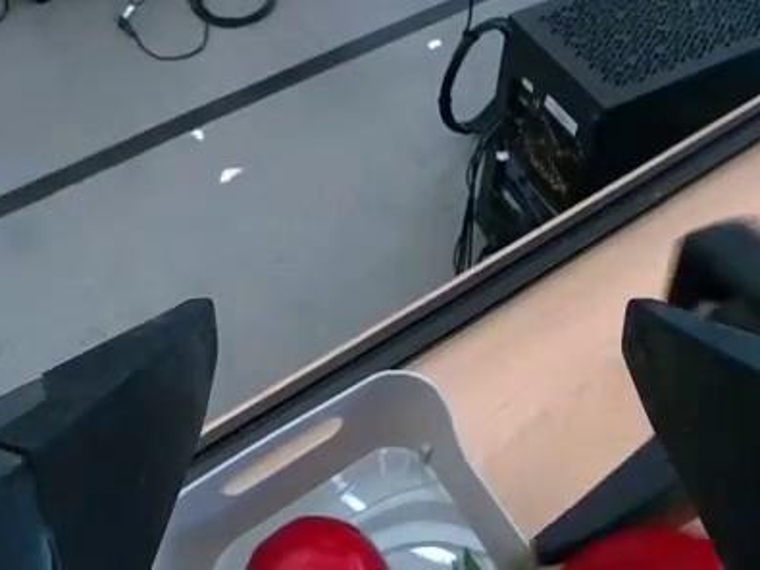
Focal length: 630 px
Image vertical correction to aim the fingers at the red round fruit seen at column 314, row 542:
Down
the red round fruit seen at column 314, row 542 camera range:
0.264m
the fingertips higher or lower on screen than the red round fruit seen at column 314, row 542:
Higher
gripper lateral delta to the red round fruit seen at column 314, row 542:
Left by 0.032m
